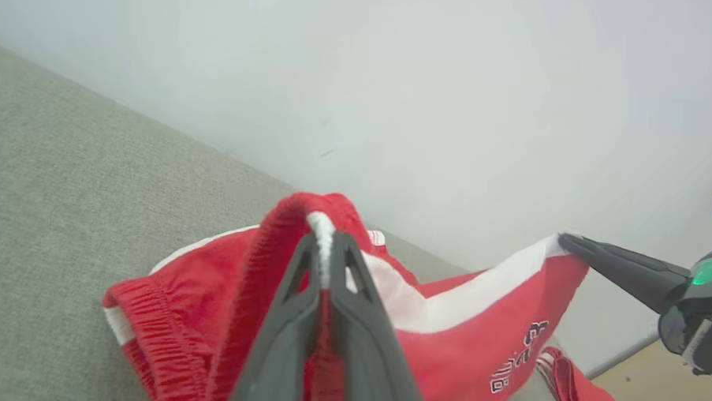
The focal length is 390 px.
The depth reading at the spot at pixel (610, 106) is 25.3 inches.
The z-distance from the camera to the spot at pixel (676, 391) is 41.6 inches.
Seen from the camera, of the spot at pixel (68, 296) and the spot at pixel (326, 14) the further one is the spot at pixel (326, 14).
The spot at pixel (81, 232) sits 7.4 inches from the camera.
